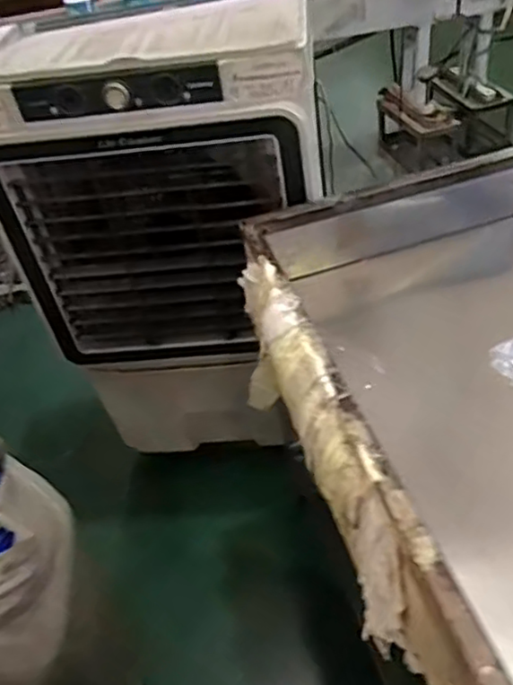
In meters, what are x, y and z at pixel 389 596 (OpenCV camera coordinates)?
(0.159, 0.300, 0.770)

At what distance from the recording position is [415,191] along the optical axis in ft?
4.197

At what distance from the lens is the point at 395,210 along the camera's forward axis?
1282 millimetres

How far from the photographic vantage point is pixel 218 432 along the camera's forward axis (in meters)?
1.846

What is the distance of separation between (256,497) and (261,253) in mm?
870

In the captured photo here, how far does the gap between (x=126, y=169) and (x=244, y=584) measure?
1079mm

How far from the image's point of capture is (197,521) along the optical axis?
1848mm

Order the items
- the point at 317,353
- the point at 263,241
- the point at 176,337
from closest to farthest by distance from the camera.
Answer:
the point at 317,353, the point at 263,241, the point at 176,337

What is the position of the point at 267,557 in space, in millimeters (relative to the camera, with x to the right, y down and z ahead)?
(32, 570, 1743)

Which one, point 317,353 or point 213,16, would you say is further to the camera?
point 213,16

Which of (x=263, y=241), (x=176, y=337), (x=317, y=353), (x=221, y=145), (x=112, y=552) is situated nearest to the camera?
(x=317, y=353)

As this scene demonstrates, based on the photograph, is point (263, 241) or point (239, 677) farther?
point (239, 677)

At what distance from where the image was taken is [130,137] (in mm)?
1272

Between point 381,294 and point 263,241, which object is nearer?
point 263,241

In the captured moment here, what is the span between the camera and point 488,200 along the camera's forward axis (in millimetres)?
1309

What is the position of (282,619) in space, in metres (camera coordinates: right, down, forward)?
(0.069, 0.690, 1.641)

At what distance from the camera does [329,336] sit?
4.575 ft

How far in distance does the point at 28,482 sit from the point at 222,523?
3.082ft

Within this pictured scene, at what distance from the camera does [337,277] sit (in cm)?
133.0

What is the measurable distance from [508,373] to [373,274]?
0.392 m

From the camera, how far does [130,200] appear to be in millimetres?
1414

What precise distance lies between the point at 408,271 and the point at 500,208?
0.747 feet

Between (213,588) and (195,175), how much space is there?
1.063 m
